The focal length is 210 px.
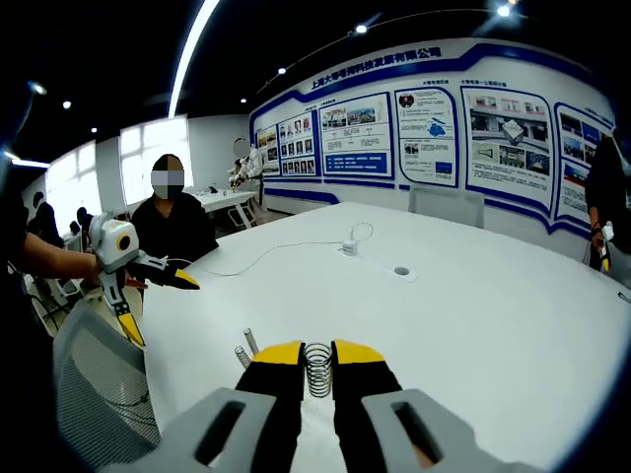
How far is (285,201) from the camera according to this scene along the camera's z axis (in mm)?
4065

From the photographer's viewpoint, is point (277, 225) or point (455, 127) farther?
point (455, 127)

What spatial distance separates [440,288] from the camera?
41.0 cm

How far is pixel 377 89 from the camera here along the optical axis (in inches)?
73.03

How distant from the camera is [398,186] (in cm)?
217.5

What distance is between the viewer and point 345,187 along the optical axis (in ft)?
9.14

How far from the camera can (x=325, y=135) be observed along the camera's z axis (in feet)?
8.84

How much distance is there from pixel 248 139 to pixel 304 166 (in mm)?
2281

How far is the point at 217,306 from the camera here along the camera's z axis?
0.41 m

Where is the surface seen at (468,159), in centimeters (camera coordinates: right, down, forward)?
(140.5, -79.8, 146.0)

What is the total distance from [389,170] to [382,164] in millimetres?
132

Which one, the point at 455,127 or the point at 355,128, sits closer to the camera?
the point at 455,127

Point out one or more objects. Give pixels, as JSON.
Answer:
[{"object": "coil", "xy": [317, 370]}]

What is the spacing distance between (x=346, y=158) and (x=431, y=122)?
1.24 metres

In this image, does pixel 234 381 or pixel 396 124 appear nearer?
pixel 234 381

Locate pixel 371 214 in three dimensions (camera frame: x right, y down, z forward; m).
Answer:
(0.262, -0.150, 1.018)

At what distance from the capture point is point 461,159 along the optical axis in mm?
1515

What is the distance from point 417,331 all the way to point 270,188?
443.8cm
